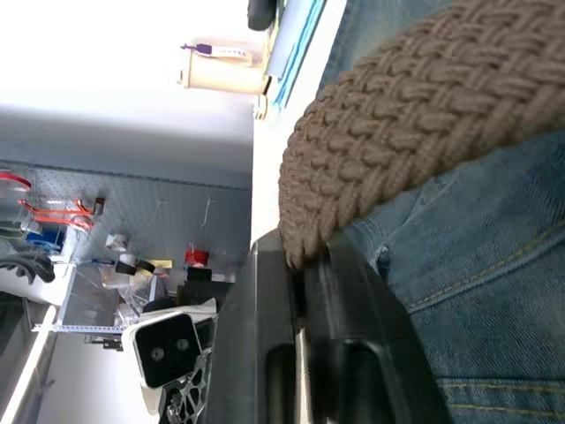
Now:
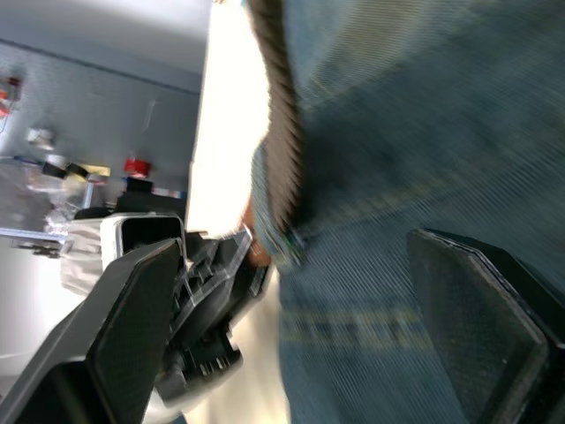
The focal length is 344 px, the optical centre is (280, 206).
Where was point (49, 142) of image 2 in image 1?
[123, 244]
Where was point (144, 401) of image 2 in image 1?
on the gripper
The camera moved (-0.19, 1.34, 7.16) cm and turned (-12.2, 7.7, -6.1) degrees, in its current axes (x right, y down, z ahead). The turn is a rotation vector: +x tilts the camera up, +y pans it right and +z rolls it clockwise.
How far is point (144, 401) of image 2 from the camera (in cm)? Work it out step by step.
Same point in image 1: it moves with the camera, so can't triangulate
Depth ≈ 7.4 cm
